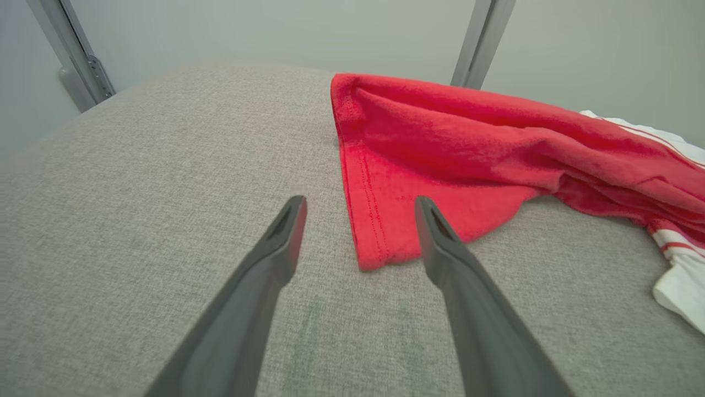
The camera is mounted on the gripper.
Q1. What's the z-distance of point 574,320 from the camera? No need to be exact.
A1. 15 centimetres

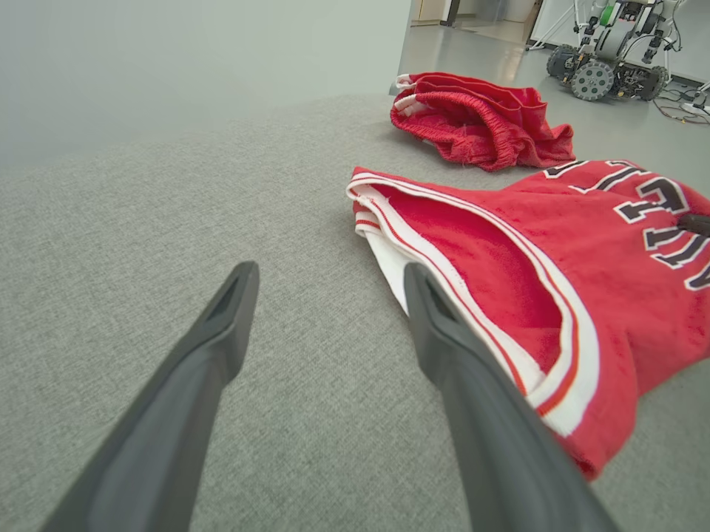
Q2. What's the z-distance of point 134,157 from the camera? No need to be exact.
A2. 27 centimetres

